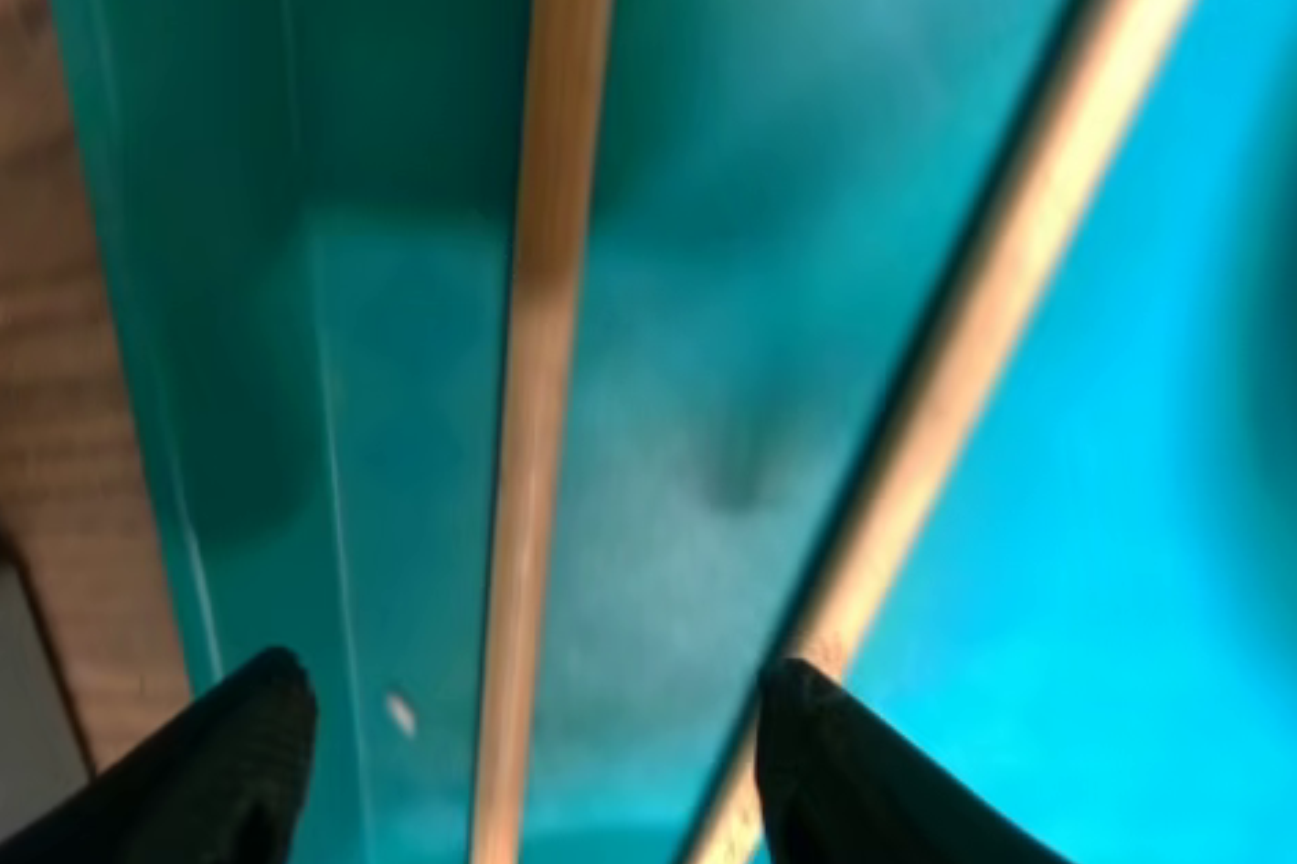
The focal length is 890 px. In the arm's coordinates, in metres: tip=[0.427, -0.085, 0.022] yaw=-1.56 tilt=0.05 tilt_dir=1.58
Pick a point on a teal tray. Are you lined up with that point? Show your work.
Teal tray: at (1117, 656)
Spot straight below the gripper: (538, 573)
Offset right in the image ≈ 0.077 m
Offset up in the image ≈ -0.010 m
Image right, in the arm's axes = (cos(yaw), sin(yaw)) = (cos(-1.56), sin(-1.56)) = (0.011, -1.000)
Image up, in the arm's axes = (-sin(yaw), cos(yaw)) = (1.000, 0.011)
Move = offset right × image right + offset up × image up = 0.077 × (0.011, -1.000) + (-0.010) × (1.000, 0.011) = (-0.009, -0.077) m
Goal = tip + move = (0.427, -0.085) + (-0.009, -0.077) = (0.418, -0.162) m
Distance to move = √((-0.009)² + (-0.077)²) = 0.078 m
Lined up (within 0.02 m)? 0.078 ≥ 0.02, so no
